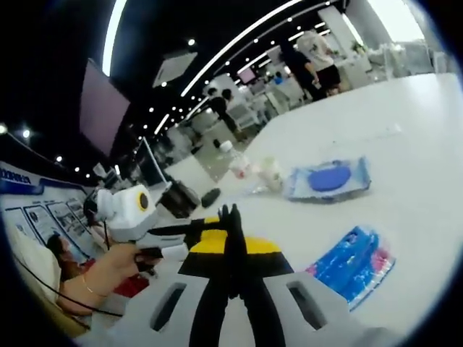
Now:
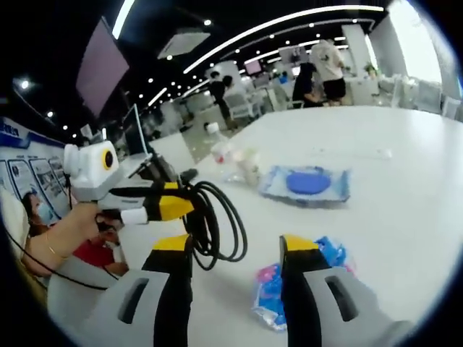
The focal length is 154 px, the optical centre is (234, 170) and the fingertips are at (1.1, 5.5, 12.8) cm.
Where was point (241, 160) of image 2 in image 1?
[261, 170]
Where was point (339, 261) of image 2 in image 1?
[373, 246]
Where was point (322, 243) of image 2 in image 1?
[354, 233]
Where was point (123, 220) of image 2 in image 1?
[164, 257]
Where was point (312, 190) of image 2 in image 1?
[334, 185]
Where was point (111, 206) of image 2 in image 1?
[151, 245]
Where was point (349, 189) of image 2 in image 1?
[369, 174]
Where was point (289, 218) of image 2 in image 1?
[320, 217]
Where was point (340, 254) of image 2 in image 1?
[373, 239]
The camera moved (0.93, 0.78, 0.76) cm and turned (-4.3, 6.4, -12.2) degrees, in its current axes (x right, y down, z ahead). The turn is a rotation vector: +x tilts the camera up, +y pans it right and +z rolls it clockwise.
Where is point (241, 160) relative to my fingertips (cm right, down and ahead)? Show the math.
Match in image 1: (261, 170)
Lens distortion: small
Without the rotation = (261, 170) rotated by (4.3, -6.4, 12.2) degrees = (244, 162)
Shift in x = 244 - 241 = 3 px, too small to triangulate
Estimated depth ~ 38.1 cm
Right of the camera = (x - centre x) * depth / focal length = (241 - 234) * 38.1 / 154 = 1.7 cm
Down from the camera = (y - centre y) * depth / focal length = (160 - 170) * 38.1 / 154 = -2.5 cm
Offset = (right, down, depth) - fingertips = (1.7, -2.5, 38.1) - (1.1, 5.5, 12.8) = (0.6, -8.0, 25.3) cm
If I closed now, would that point be between the fingertips? no
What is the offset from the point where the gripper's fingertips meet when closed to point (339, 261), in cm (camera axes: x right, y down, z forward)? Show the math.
Match in image 1: (373, 246)
Lens distortion: too large to triangulate
Estimated depth ~ 13.6 cm
Right of the camera ~ 13.3 cm
Down from the camera ~ 11.6 cm
Offset = (right, down, depth) - fingertips = (13.3, 11.6, 13.6) - (1.1, 5.5, 12.8) = (12.2, 6.1, 0.8) cm
If I closed now, would that point be between the fingertips? no
